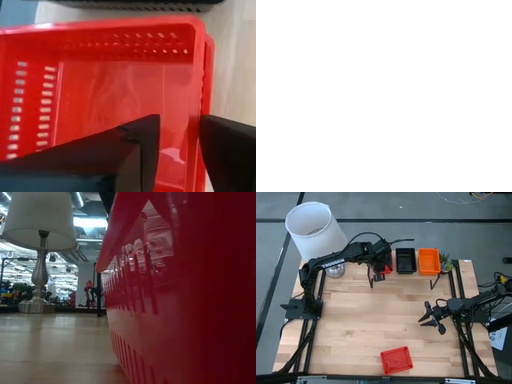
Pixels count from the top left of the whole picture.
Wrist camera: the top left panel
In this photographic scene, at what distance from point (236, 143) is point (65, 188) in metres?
0.054

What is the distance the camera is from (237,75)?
0.315 meters

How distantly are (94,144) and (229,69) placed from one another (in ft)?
0.983

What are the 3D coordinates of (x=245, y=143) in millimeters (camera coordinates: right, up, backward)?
(34, -14, -67)

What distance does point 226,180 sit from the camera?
81 millimetres

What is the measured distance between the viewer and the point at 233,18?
0.324 m

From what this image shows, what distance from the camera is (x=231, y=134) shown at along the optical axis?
0.075 metres

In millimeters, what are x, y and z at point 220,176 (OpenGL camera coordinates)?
(33, -29, -85)

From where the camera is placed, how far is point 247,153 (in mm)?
66

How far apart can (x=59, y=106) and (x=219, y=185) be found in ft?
1.107

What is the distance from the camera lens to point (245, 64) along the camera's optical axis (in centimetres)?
31.2

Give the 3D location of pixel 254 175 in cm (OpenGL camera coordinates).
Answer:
(3.4, -2.2, -6.4)

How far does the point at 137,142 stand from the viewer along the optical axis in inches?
2.58

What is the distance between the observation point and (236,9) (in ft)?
1.058

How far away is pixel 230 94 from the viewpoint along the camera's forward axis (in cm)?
31.6
